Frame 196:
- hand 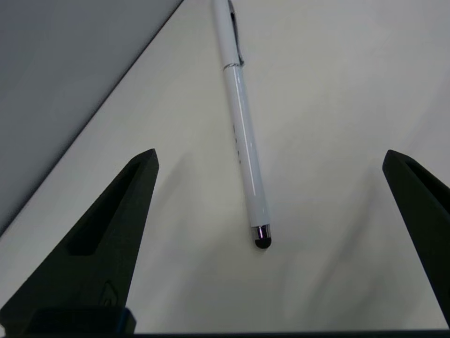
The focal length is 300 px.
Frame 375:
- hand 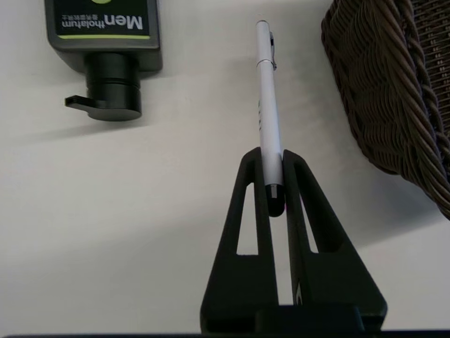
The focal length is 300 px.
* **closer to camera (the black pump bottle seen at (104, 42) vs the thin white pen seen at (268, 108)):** thin white pen
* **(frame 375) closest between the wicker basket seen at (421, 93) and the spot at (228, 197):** wicker basket seen at (421, 93)
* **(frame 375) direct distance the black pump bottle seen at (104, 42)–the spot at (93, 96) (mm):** 33
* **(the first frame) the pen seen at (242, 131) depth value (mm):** 162
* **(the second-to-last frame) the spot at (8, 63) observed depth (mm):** 117
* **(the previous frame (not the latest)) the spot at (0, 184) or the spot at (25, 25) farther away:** spot at (0, 184)
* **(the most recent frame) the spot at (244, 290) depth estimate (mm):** 69
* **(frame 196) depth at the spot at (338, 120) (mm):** 157
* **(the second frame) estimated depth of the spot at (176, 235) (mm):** 218
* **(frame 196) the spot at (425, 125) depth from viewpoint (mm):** 151
